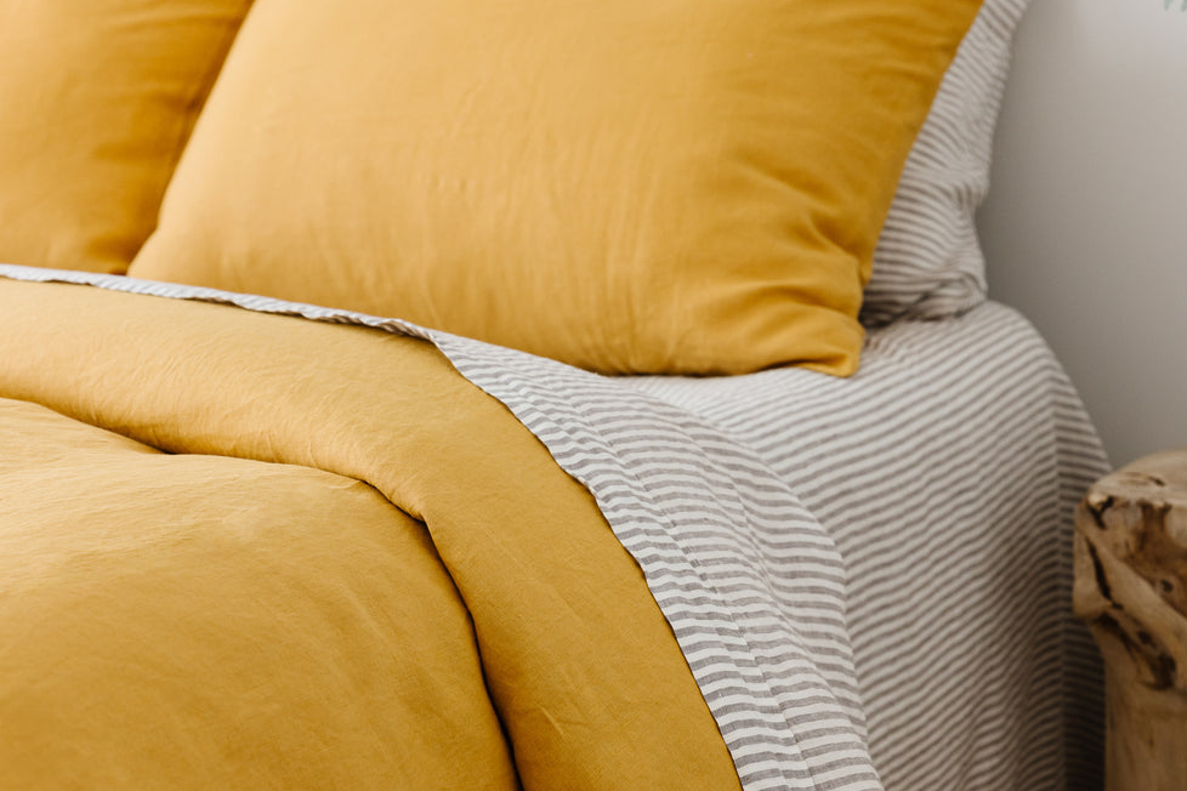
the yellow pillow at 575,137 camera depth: 80.9 in
